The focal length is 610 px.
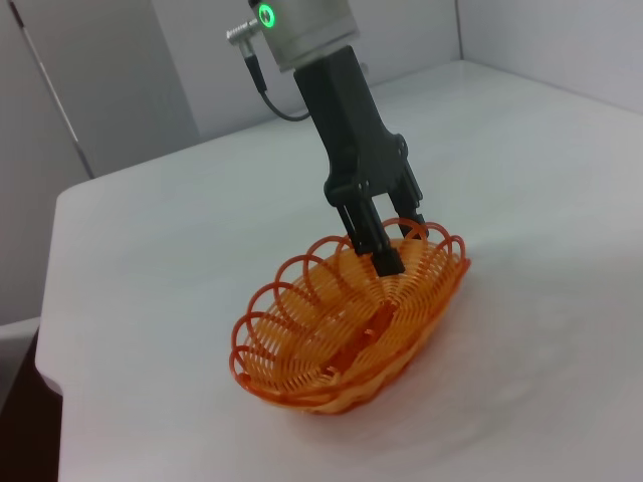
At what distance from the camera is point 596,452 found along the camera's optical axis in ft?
0.96

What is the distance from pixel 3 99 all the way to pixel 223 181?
1.854 feet

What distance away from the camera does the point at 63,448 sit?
0.38 m

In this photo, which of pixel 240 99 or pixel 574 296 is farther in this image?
pixel 240 99

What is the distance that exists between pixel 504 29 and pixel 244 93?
34.5cm

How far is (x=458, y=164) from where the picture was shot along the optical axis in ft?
1.95

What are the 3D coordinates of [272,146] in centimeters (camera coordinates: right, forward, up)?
(-6.9, 76.2, 12.1)

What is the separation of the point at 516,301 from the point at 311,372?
141 millimetres

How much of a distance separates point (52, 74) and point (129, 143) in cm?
16.2

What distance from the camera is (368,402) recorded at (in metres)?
0.35

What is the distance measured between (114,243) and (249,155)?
0.21m

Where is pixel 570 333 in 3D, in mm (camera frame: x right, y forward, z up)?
(143, 362, -54)

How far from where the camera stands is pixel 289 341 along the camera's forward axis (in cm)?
39.4

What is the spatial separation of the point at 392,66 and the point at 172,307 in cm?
52.9

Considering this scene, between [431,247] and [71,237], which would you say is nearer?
[431,247]

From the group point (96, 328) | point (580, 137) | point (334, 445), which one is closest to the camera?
point (334, 445)

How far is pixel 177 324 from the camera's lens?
18.37 inches

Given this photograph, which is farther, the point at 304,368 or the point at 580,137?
the point at 580,137

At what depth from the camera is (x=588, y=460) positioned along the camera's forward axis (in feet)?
0.95

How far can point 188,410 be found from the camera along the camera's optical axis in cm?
38.2

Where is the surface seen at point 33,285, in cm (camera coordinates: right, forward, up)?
(-58.2, 121.4, -8.5)

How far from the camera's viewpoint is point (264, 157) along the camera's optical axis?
733 mm

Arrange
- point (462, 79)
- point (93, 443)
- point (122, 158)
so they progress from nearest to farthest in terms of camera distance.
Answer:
point (93, 443), point (462, 79), point (122, 158)
